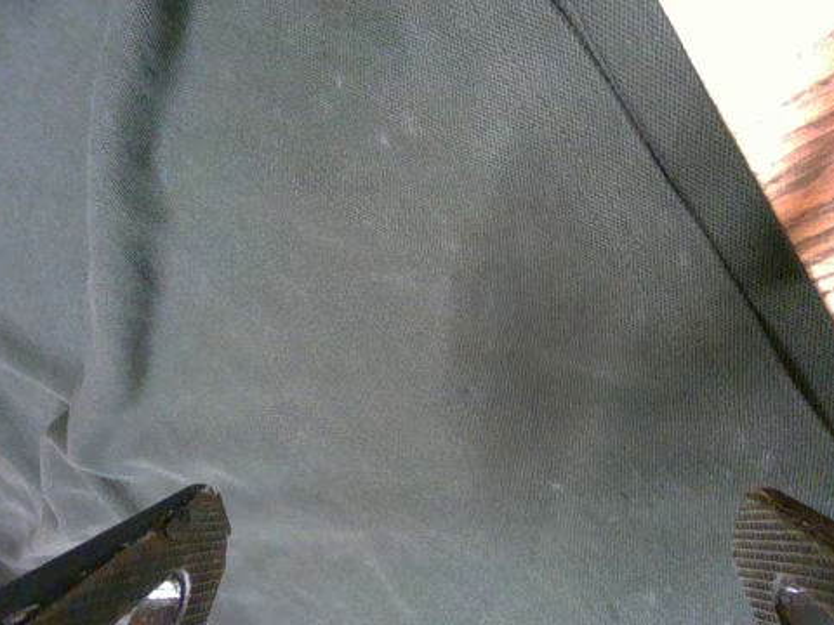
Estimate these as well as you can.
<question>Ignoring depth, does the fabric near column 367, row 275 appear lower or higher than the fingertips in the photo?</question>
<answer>Higher.</answer>
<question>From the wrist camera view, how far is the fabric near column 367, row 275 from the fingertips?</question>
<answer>About 9.1 centimeters.</answer>
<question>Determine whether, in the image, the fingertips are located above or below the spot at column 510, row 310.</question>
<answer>Below.</answer>
